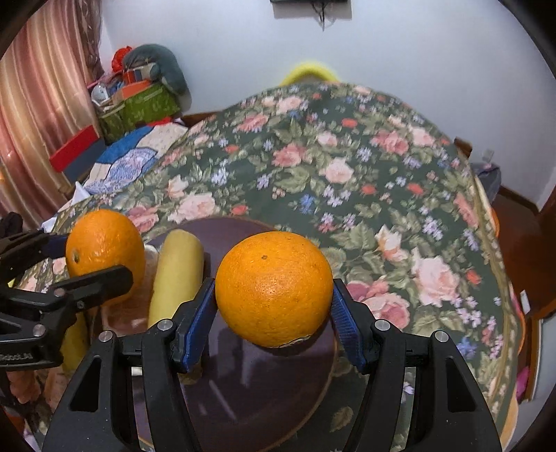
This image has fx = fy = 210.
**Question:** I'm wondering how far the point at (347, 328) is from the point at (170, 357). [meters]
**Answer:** ~0.071 m

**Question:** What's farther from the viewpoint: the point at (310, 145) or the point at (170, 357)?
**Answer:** The point at (310, 145)

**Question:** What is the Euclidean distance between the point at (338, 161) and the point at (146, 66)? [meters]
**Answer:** ~1.540 m

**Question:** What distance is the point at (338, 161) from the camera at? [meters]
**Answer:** ~0.261 m

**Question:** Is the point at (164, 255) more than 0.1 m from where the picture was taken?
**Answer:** Yes

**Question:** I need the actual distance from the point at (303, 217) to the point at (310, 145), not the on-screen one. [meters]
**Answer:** ~0.127 m

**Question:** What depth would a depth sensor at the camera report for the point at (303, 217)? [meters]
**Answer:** ~0.216 m

